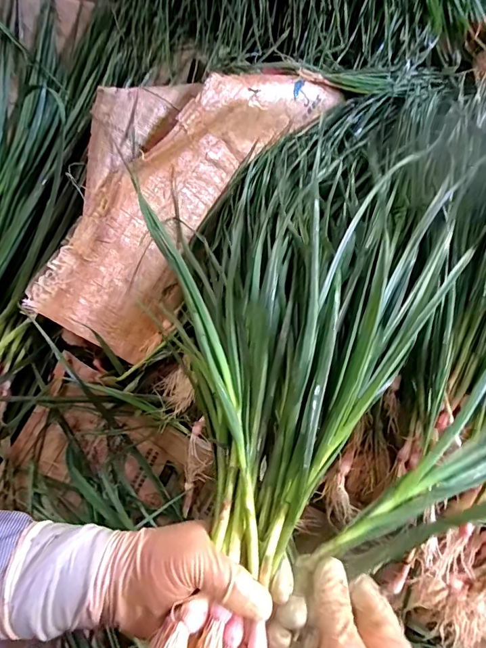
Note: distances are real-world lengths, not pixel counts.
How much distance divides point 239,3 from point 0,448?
0.646m

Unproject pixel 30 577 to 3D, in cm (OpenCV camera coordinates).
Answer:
(-12.7, 15.3, 24.1)

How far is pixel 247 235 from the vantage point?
0.520 m

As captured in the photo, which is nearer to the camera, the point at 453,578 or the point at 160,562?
the point at 160,562

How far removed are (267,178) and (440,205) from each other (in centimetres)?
24.0

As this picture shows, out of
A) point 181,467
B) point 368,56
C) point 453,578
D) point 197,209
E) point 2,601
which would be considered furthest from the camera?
point 368,56

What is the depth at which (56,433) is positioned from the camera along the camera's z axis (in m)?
0.504

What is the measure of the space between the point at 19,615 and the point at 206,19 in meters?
0.669

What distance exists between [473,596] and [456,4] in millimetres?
859

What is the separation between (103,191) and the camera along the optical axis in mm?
480

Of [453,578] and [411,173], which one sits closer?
[453,578]

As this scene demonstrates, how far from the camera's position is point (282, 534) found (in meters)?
0.266

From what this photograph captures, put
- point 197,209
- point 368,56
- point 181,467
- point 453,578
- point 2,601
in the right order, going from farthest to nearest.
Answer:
point 368,56, point 197,209, point 181,467, point 453,578, point 2,601

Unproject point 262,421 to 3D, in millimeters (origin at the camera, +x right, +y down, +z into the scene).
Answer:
(16, 77, 314)

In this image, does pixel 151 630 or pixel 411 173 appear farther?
pixel 411 173

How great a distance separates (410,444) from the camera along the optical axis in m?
0.387

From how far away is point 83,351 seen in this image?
1.750 ft

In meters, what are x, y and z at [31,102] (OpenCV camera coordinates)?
(-0.299, -0.313, 0.568)

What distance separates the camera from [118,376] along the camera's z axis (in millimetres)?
479

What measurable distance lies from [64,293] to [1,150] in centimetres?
25.0

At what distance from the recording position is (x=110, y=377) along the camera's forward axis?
1.551 feet

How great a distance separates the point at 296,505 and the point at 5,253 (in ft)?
1.532

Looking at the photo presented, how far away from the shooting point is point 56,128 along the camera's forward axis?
0.574 meters
